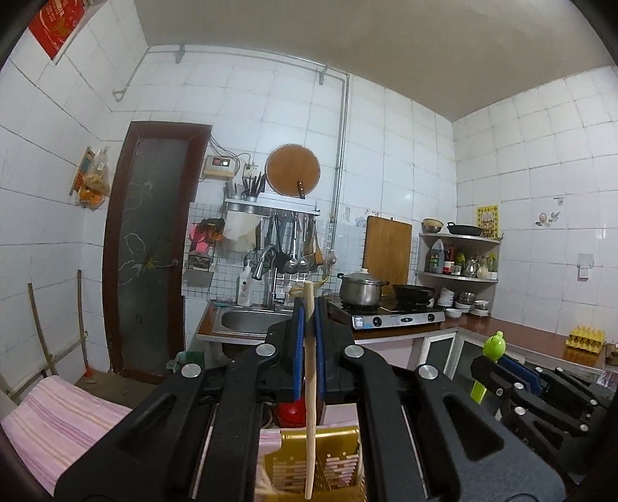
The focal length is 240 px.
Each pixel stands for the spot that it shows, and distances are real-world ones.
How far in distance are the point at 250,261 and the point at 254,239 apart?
14.2cm

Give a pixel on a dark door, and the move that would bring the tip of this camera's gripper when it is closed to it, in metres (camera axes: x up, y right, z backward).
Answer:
(148, 247), offset (0.025, -1.037, -1.161)

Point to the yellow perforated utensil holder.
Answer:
(321, 460)

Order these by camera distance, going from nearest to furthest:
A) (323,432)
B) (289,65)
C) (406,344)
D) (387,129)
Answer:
(323,432) → (406,344) → (289,65) → (387,129)

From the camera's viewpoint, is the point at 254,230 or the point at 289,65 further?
the point at 289,65

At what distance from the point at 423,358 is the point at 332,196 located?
1219 millimetres

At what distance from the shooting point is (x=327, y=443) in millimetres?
231

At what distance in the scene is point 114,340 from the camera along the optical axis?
1191 mm

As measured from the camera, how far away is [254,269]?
1.40 meters

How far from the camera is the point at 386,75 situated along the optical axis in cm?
160.9

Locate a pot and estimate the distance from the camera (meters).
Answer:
[363, 290], 1.252 meters

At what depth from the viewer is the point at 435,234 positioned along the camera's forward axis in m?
1.75

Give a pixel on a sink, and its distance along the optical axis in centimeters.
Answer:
(247, 321), 112.5 centimeters

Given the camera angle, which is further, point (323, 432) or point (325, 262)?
point (325, 262)

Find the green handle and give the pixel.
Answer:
[493, 346]

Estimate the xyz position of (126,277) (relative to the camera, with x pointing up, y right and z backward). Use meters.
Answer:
(-0.206, -1.222, -1.241)

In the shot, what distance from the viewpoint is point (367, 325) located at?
1138 millimetres

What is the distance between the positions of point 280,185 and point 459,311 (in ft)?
5.33

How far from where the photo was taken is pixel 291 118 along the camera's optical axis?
1534 mm

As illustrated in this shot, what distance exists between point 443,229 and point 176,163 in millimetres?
2138

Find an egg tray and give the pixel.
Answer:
(585,336)

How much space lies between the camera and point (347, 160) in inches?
65.47

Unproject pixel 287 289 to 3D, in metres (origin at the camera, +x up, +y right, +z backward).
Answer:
(-0.268, -0.132, -1.466)
